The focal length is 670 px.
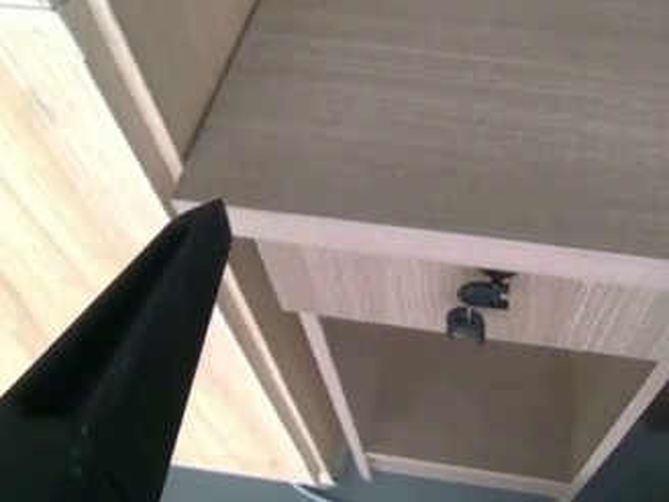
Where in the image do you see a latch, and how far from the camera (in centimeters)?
(478,300), 34.6 centimeters

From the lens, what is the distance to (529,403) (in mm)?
797

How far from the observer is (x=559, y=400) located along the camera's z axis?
793mm

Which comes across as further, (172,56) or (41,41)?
(172,56)

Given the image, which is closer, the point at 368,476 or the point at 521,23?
the point at 521,23

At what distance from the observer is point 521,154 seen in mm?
332

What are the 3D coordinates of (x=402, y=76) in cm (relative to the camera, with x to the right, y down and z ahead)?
(3.9, -9.7, 36.9)

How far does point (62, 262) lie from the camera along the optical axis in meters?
0.452

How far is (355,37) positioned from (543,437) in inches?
22.41

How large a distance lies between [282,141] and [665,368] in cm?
30.8

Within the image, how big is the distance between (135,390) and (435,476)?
81.9 cm

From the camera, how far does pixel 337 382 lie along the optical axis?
592mm

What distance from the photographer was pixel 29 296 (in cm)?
51.6

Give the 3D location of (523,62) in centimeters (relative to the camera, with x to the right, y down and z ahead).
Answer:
(10.7, -10.7, 36.8)

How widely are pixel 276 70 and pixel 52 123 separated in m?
0.119

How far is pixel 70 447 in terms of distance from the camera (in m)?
0.081

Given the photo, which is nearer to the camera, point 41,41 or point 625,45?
point 41,41

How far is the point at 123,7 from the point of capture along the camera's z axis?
0.283 meters
